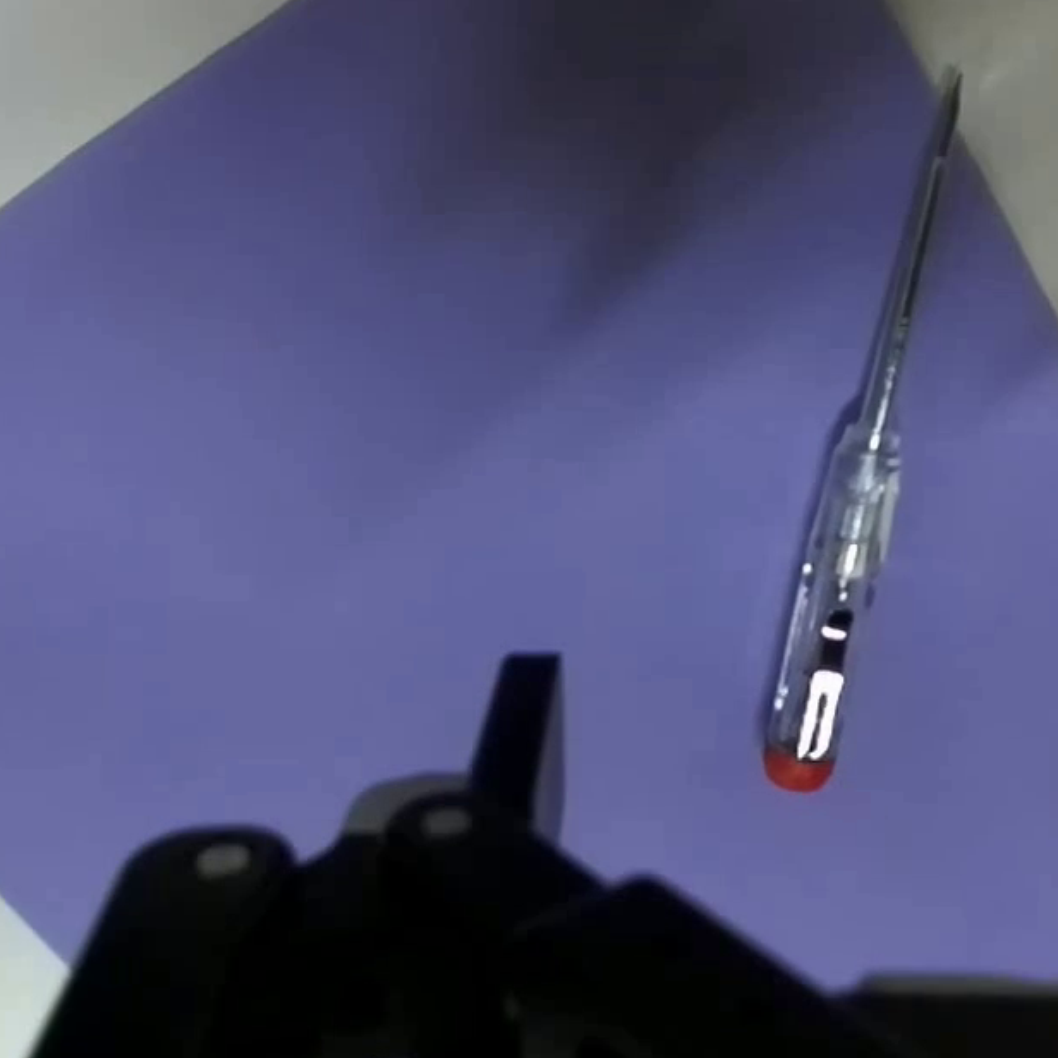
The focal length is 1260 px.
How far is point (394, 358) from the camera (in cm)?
24.5
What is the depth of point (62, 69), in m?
0.23
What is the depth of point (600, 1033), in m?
0.09
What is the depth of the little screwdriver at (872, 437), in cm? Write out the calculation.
Physical span ≈ 14.0 cm
Opposite edges: (784, 789), (961, 84)
Span in the image = sqrt((961 - 784)^2 + (789 - 84)^2) = 727 px
Distance = focal length * physical span / span in the image = 1260 * 14.0 / 727 = 24.3 cm
